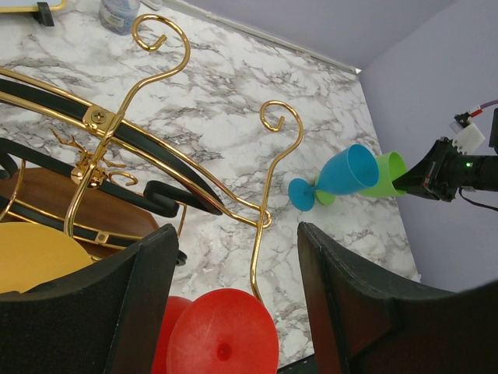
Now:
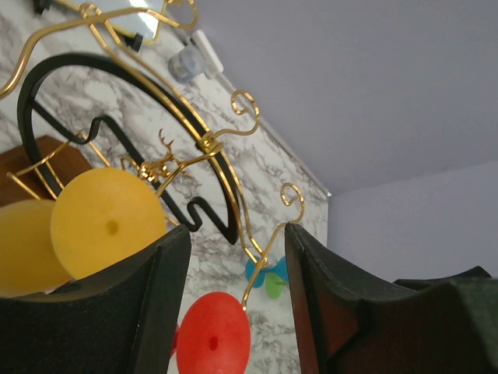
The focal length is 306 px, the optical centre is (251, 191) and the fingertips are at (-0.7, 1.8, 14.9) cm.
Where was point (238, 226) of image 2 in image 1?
[212, 202]
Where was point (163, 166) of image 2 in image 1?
[89, 165]
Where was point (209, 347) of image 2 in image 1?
[220, 357]
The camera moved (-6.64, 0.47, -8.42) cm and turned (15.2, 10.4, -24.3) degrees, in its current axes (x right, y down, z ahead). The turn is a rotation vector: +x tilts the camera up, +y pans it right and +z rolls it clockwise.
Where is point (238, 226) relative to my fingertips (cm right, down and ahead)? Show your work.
Same point in image 1: (212, 202)
Lens distortion: small
Without the rotation = (212, 202) rotated by (-15.2, -10.4, 24.3) degrees = (133, 255)
Parallax in x = 133 - 238 = -105 px
Pixels from centre = 133 - 251 = -118 px
Depth = (focal length * move right - pixels from centre * move ahead) / parallax = (306 * (-6.64) - (-118) * (-8.42)) / (-105) = (-2031.84 - 993.56) / (-105) = -3025.4 / (-105) = 28.8 cm
Right of the camera = (x - centre x) * depth / focal length = (238 - 251) * 28.8 / 306 = -1.2 cm
Down from the camera = (y - centre y) * depth / focal length = (226 - 191) * 28.8 / 306 = 3.3 cm
From the fingertips = (right, down, depth) - fingertips = (-1.2, 3.3, 28.8) - (-0.7, 1.8, 14.9) = (-0.5, 1.5, 13.9) cm
Between the fingers? no
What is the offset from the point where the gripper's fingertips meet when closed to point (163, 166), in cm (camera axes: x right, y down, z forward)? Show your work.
Same point in image 1: (89, 165)
Lens distortion: small
Without the rotation = (89, 165) rotated by (-15.2, -10.4, 24.3) degrees = (26, 162)
Parallax in x = 26 - 163 = -137 px
Pixels from centre = 26 - 251 = -225 px
Depth = (focal length * move right - pixels from centre * move ahead) / parallax = (306 * (-6.64) - (-225) * (-8.42)) / (-137) = (-2031.84 - 1894.5) / (-137) = -3926.34 / (-137) = 28.7 cm
Right of the camera = (x - centre x) * depth / focal length = (163 - 251) * 28.7 / 306 = -8.3 cm
Down from the camera = (y - centre y) * depth / focal length = (166 - 191) * 28.7 / 306 = -2.3 cm
From the fingertips = (right, down, depth) - fingertips = (-8.3, -2.3, 28.7) - (-0.7, 1.8, 14.9) = (-7.6, -4.1, 13.8) cm
Between the fingers? no
